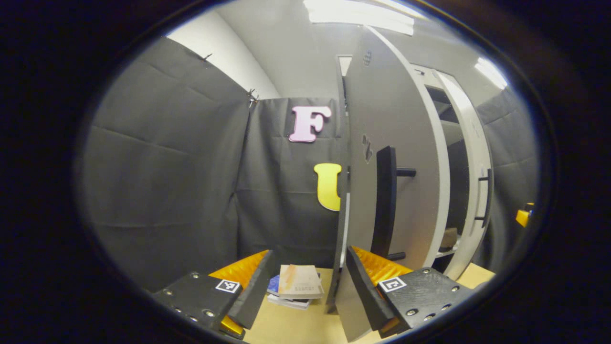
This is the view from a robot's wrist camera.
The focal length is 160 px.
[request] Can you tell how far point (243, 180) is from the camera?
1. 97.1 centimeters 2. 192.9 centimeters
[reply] 1
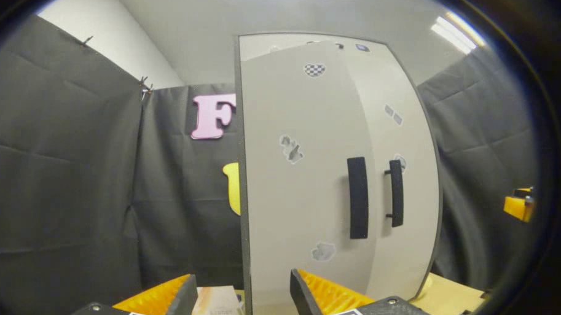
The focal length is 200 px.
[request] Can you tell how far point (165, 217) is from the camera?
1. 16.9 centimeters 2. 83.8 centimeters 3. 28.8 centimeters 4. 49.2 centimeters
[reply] 2
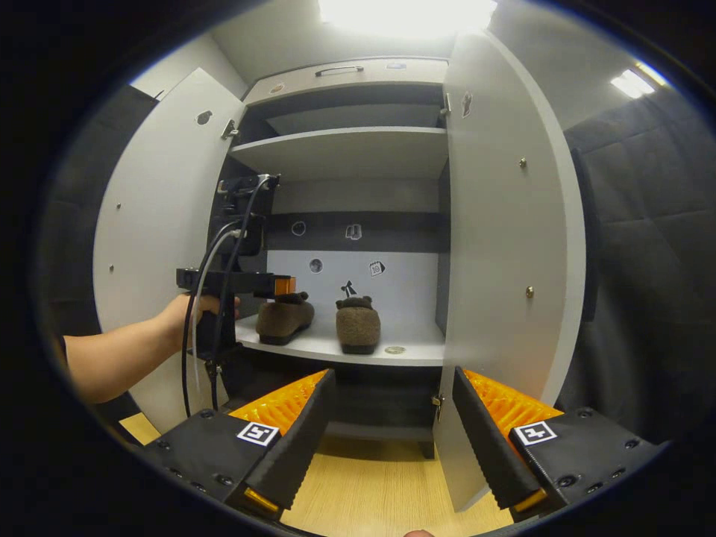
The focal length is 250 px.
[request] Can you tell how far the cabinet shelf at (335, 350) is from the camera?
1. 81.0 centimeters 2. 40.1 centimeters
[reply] 2
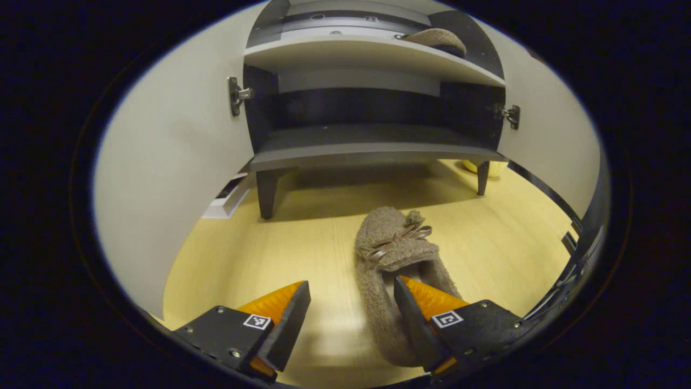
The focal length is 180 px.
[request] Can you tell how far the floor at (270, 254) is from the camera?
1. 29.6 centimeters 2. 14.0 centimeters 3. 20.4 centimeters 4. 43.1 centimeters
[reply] 3
